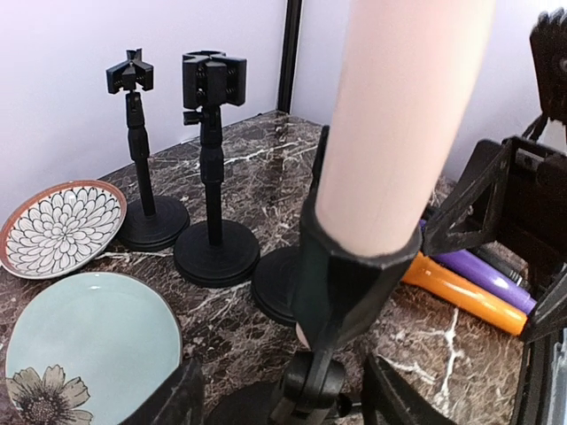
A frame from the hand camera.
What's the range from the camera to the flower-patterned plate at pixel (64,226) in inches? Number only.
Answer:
14.6
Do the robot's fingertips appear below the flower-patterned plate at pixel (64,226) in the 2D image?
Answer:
Yep.
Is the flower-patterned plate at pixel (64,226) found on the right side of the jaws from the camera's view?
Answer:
Nope.
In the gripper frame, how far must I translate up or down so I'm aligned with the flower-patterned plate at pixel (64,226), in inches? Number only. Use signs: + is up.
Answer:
-3.2
